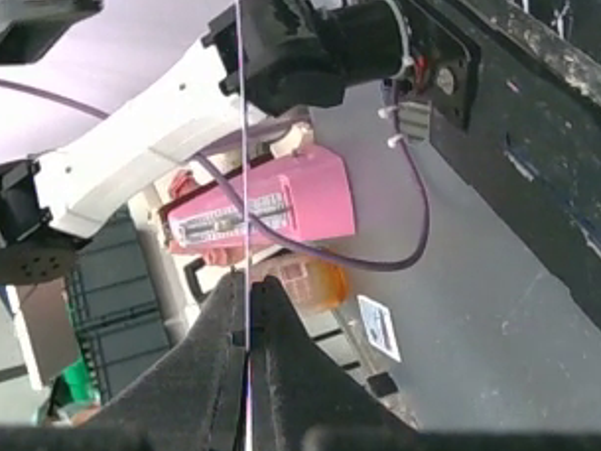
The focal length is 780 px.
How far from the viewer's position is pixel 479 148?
0.56m

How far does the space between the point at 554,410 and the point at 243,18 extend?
357 mm

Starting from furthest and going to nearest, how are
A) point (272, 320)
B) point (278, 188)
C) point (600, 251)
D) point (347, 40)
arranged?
point (278, 188) > point (347, 40) > point (600, 251) > point (272, 320)

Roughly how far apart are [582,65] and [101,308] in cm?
277.4

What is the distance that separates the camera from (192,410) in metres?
0.08

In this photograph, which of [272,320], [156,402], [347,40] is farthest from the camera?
[347,40]

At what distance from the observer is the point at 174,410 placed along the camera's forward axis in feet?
0.27

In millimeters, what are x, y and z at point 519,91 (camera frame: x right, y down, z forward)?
(138, -85, 493)

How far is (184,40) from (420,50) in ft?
1.27

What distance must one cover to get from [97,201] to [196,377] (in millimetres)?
542

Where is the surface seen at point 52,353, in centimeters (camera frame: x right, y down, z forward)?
(-36.8, 18.9, 113.3)

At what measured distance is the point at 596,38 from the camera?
0.40 meters

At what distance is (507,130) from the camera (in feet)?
1.70

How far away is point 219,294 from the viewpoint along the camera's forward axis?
128 mm

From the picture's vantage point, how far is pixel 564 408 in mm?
549

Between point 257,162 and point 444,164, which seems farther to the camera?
point 257,162

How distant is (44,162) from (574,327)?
16.31 inches

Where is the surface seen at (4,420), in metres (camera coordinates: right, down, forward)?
(-1.203, 0.791, 3.111)

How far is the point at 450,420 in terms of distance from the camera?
775 millimetres

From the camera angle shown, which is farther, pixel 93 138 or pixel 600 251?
pixel 93 138

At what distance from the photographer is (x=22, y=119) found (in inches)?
35.01

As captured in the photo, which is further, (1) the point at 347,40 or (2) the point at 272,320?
(1) the point at 347,40

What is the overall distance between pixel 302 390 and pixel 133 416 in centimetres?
1.9
